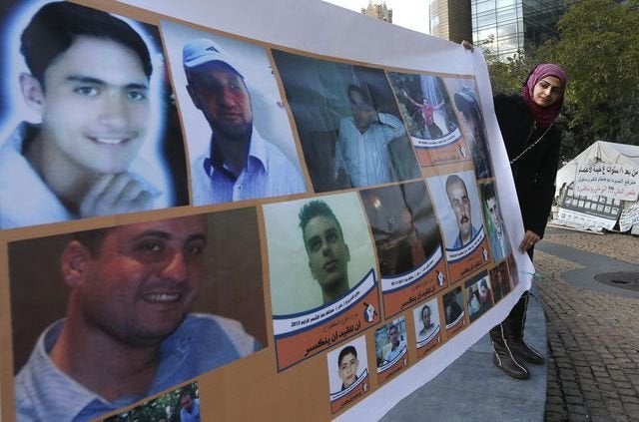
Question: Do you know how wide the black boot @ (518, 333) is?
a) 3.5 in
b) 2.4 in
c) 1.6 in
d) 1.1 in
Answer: a)

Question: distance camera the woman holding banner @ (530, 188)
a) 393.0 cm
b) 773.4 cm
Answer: a)

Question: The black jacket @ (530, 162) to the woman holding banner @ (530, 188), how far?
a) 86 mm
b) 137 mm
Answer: b)

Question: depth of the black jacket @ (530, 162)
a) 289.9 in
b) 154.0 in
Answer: b)

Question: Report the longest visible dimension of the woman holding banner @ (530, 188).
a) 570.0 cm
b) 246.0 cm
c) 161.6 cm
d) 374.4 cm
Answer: c)

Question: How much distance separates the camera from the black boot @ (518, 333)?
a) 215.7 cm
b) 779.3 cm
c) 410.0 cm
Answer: c)

